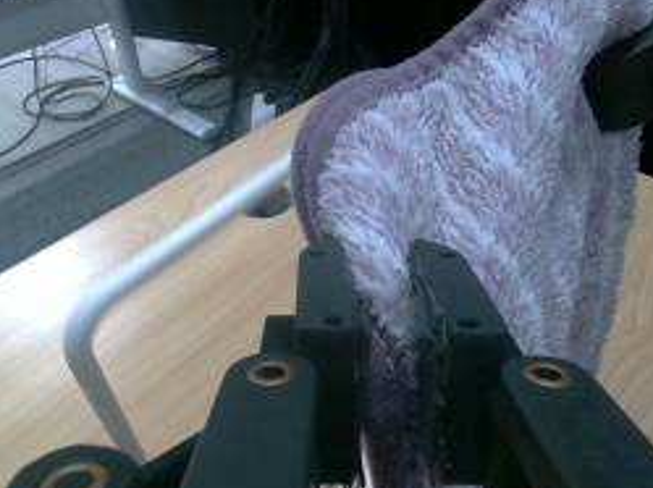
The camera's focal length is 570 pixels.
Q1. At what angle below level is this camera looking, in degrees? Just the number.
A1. 42

